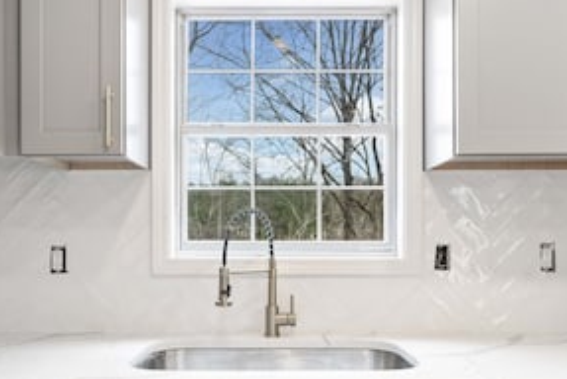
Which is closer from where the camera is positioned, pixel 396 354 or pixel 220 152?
pixel 396 354

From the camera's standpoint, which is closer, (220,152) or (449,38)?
(449,38)

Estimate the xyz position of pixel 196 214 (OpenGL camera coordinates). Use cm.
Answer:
(-34, -10, -254)

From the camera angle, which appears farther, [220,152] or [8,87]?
[220,152]

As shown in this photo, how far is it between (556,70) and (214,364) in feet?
4.70

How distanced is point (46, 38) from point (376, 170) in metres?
1.26

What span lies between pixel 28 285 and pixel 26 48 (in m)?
0.84

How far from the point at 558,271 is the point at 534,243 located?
0.13 meters

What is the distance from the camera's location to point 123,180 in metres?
2.38

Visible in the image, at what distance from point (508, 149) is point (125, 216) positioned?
131 cm

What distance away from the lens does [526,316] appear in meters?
2.34

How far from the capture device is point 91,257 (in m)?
2.36

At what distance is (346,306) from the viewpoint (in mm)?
2353

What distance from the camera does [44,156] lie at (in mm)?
2057

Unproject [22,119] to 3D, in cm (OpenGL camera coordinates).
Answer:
(-79, 21, -202)

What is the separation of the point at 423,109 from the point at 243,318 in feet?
3.22

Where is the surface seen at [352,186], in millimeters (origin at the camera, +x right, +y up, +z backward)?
(264, 8, -2552)

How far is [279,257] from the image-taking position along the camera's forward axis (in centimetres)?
243

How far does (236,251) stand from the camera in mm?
2470

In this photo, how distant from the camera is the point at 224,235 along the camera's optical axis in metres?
2.52

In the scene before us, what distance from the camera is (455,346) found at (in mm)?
2073
